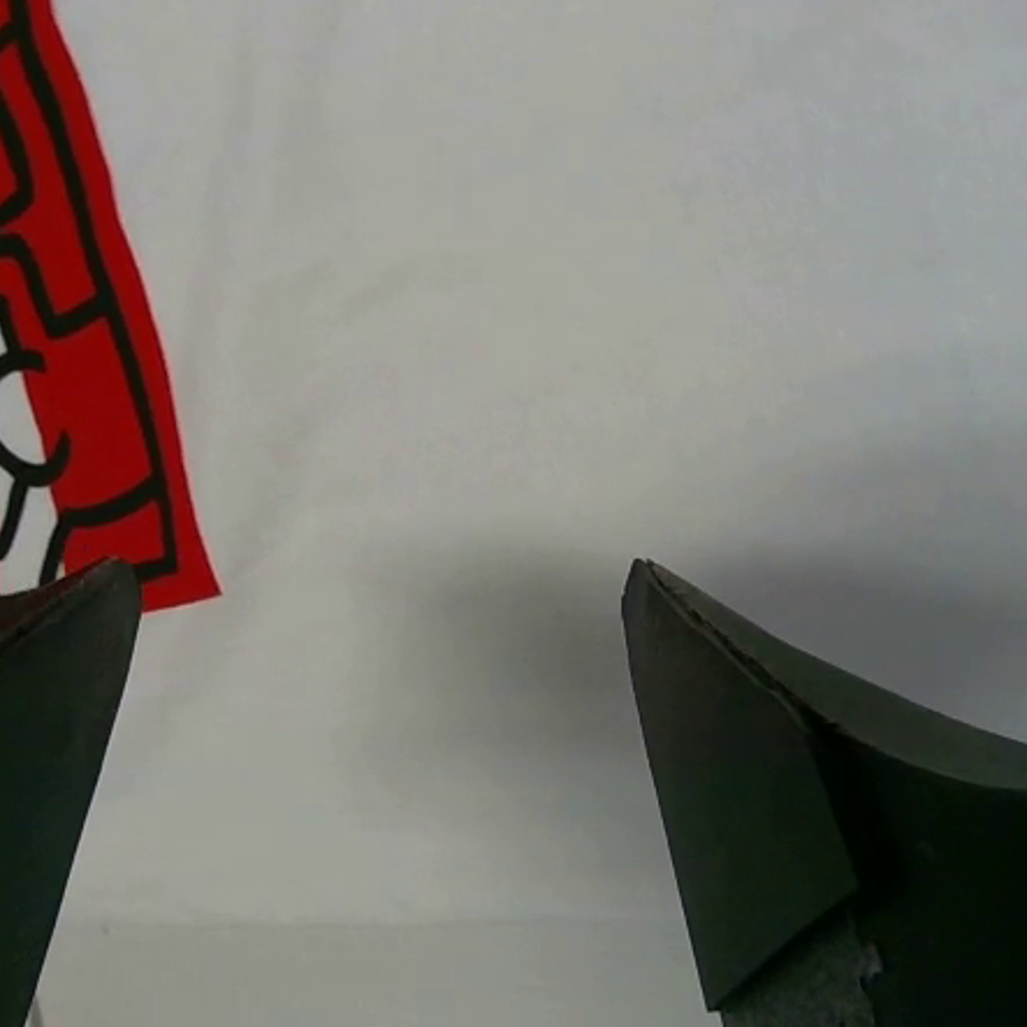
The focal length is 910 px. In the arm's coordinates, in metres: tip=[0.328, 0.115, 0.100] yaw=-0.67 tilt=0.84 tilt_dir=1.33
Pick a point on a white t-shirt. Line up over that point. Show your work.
White t-shirt: pixel (569, 249)
Spot straight below the gripper: (535, 510)
Error right in the image ≈ 0.007 m
Error up in the image ≈ 0.063 m
Image right, in the arm's axes = (cos(yaw), sin(yaw)) = (cos(-0.67), sin(-0.67)) = (0.784, -0.621)
Image up, in the arm's axes = (-sin(yaw), cos(yaw)) = (0.621, 0.784)
Move = error right · image right + error up · image up = 0.007 · (0.784, -0.621) + 0.063 · (0.621, 0.784) = (0.045, 0.045) m
New position = tip + move = (0.328, 0.115) + (0.045, 0.045) = (0.373, 0.160) m
Length of the move = √(0.045² + 0.045²) = 0.064 m
Lined up already (within 0.02 m)? 0.064 ≥ 0.02, so no
